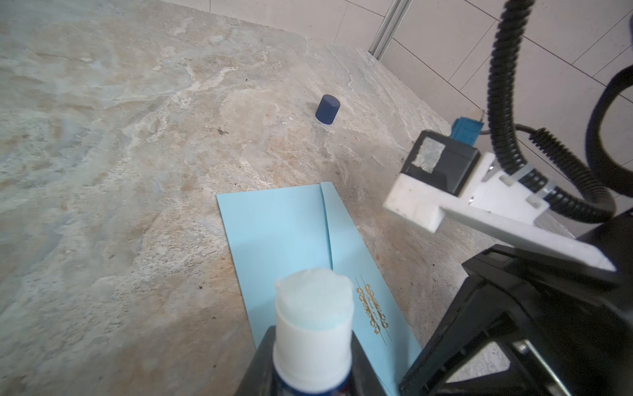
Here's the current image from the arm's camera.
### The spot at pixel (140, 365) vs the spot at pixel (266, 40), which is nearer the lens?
the spot at pixel (140, 365)

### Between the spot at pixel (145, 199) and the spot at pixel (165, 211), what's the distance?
0.6in

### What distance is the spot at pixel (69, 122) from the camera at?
6.3in

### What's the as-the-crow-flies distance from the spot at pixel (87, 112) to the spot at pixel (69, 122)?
0.6in

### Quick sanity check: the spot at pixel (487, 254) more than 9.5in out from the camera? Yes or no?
no

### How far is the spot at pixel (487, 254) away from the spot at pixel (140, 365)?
8.3in

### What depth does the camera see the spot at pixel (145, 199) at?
5.8in

